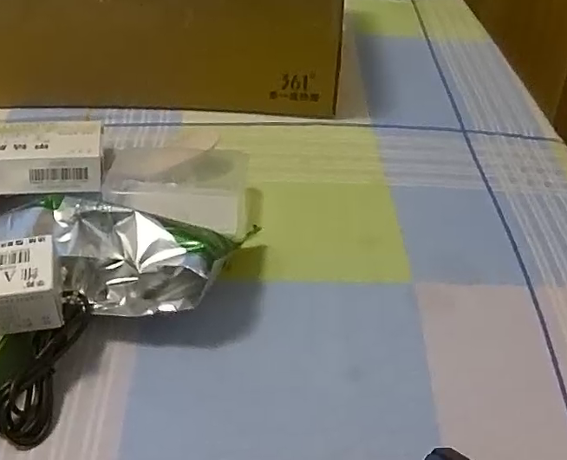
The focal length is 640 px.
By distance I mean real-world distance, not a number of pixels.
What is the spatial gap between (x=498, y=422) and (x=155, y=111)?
13.58 inches

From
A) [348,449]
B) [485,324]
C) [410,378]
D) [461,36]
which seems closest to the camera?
[348,449]

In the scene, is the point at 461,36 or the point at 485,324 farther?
the point at 461,36

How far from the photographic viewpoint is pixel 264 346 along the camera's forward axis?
332mm

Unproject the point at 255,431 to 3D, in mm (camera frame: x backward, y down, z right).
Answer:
(-292, 94, -12)

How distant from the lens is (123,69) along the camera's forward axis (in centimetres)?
47.9

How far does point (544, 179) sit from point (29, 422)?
0.386 metres

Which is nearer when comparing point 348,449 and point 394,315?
point 348,449

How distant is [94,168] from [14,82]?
15.2cm

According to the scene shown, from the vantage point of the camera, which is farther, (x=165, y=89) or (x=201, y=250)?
(x=165, y=89)

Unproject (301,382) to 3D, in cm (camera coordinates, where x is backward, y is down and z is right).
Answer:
(-31.6, 7.5, 0.9)

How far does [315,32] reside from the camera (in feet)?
1.486

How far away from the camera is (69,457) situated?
10.76 inches

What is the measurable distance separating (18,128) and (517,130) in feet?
1.274

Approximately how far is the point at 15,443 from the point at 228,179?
23.0 centimetres

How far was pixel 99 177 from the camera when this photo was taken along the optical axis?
0.406m

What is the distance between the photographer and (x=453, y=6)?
0.707 metres

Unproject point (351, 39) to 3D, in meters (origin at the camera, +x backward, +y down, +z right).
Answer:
(-0.617, -0.187, 0.069)

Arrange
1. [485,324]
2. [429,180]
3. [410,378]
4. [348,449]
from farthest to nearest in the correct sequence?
[429,180]
[485,324]
[410,378]
[348,449]

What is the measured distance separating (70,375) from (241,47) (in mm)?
270

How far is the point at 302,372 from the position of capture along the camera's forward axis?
320 mm

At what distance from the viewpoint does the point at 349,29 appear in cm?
63.5

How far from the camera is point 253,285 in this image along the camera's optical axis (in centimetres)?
36.4
